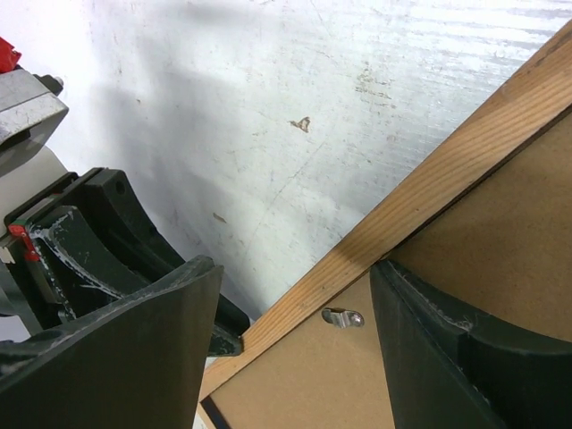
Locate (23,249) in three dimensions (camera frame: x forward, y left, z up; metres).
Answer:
(0.183, 0.122, -0.016)

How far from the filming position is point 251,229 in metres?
0.219

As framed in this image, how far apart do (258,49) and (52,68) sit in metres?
0.260

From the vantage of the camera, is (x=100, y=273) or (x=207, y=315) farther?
(x=100, y=273)

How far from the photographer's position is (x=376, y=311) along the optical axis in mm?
137

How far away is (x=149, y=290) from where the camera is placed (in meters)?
0.105

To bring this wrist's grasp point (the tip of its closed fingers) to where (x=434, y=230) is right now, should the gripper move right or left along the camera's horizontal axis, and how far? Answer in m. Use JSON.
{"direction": "right", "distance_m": 0.048}

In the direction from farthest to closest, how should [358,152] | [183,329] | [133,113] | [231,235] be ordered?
[133,113] > [231,235] > [358,152] > [183,329]

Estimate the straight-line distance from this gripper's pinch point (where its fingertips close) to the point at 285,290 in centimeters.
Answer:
7.1

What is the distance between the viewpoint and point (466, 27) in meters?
0.114

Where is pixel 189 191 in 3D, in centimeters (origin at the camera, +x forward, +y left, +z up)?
(25.2, 6.2, 1.5)

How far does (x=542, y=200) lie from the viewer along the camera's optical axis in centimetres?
10.7

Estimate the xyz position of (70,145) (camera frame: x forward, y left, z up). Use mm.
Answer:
(368, 202, 65)

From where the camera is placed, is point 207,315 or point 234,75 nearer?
point 207,315

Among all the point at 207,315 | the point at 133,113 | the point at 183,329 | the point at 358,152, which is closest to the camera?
the point at 183,329

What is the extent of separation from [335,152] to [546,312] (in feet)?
0.310

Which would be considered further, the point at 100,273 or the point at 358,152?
the point at 100,273

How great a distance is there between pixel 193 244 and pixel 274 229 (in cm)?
8.7

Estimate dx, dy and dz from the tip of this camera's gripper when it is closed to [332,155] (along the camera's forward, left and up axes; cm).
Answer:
(1.5, -1.7, 4.3)

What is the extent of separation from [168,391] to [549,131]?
0.119 metres

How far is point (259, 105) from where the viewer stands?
18.4cm

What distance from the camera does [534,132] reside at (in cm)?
9.7

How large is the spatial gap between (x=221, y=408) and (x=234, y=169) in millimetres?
193

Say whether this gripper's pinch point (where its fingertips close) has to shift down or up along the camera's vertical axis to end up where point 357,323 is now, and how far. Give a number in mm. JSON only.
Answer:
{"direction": "down", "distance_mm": 30}

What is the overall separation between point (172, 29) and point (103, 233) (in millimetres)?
117

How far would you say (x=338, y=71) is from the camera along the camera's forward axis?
14.9 centimetres

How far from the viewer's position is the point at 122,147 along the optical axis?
0.970 feet
